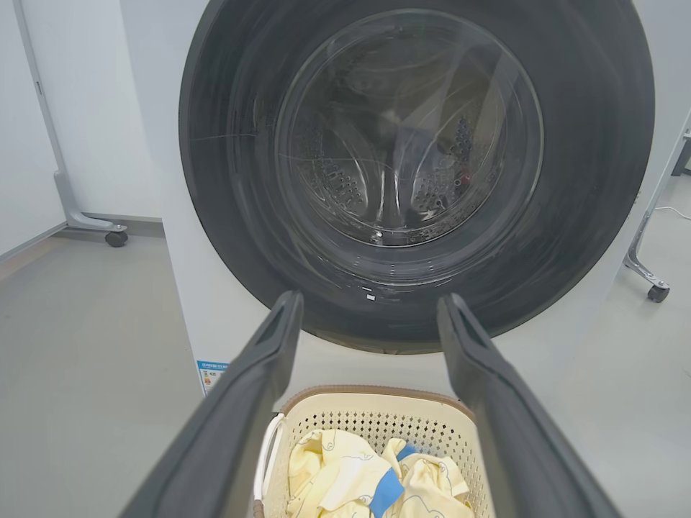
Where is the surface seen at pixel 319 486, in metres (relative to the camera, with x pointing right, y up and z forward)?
(-0.033, -0.297, 0.465)

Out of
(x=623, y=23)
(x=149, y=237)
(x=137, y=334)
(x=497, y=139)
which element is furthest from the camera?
(x=149, y=237)

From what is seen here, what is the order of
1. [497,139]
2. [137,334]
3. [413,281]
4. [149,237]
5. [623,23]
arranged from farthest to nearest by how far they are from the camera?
[149,237]
[137,334]
[413,281]
[497,139]
[623,23]

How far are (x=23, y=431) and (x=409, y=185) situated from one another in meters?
0.747

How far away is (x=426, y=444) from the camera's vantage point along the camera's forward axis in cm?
54.3

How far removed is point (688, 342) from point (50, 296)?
5.397 ft

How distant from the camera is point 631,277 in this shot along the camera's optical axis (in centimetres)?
111.4

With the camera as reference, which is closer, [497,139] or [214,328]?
[497,139]

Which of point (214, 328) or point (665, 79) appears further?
point (214, 328)

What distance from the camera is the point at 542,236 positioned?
395mm

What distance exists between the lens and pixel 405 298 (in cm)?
45.5

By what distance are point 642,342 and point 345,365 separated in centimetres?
81.6

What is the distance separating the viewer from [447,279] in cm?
45.4

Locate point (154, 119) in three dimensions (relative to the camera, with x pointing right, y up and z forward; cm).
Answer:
(-20.6, 15.1, 38.8)

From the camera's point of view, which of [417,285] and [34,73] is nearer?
[417,285]

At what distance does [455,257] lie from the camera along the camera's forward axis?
0.463 meters

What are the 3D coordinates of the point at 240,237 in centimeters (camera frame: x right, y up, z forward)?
(-12.2, 2.5, 42.2)

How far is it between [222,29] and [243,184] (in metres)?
0.151

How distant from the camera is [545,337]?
0.496 metres

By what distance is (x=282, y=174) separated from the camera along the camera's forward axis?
420mm

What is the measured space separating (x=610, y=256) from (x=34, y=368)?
1.023 m

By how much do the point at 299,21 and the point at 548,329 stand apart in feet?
1.622

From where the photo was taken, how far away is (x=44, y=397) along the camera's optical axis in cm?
66.5
